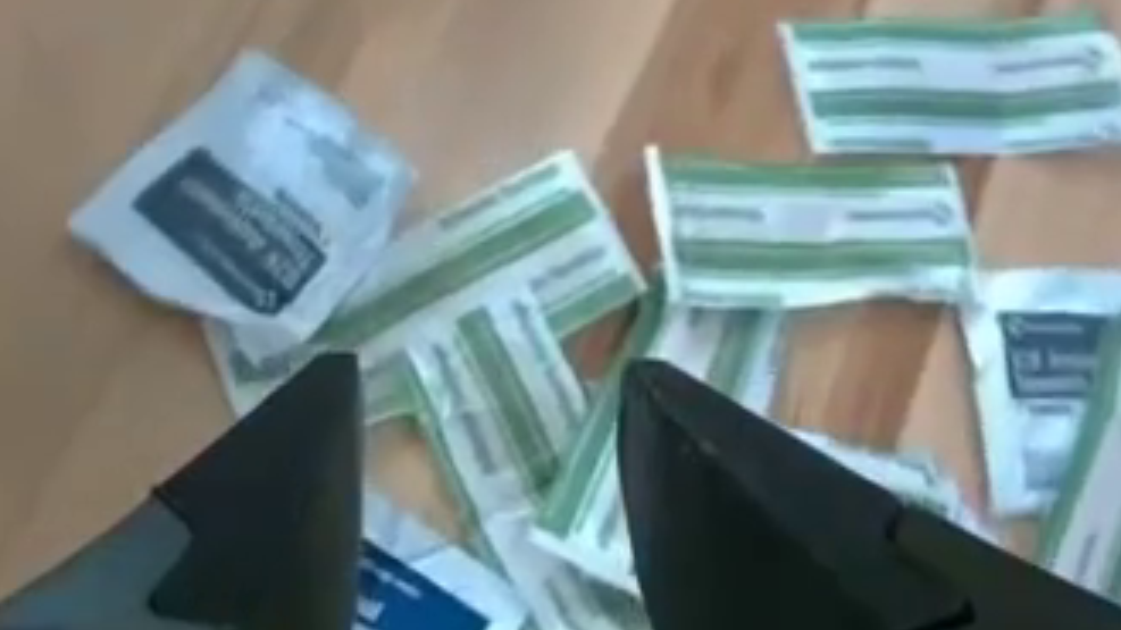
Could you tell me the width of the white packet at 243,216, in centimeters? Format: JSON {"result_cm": 5.0}
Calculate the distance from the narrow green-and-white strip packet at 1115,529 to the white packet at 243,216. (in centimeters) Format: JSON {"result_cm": 20.6}
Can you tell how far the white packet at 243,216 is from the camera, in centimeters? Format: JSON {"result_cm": 21.9}
